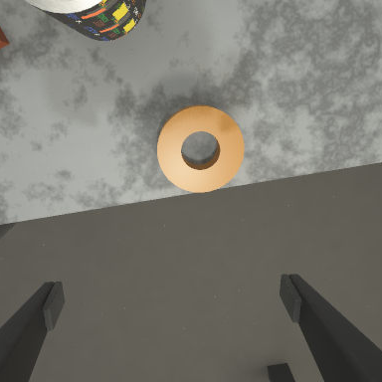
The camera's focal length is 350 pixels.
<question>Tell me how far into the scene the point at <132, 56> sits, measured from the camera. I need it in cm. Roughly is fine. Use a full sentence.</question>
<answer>Relative to the camera, the point at <132, 56> sits at a depth of 28 cm.</answer>
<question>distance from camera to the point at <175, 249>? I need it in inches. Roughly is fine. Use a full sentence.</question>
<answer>Looking through the camera, the point at <175, 249> is about 43 in away.</answer>
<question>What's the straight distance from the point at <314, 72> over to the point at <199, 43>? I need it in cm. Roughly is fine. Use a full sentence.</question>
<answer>The distance of the point at <314, 72> from the point at <199, 43> is about 10 cm.</answer>
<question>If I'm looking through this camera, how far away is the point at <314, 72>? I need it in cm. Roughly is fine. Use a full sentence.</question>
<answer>In this image, the depth of the point at <314, 72> is roughly 29 cm.</answer>
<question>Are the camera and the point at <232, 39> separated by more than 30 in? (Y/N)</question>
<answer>N</answer>
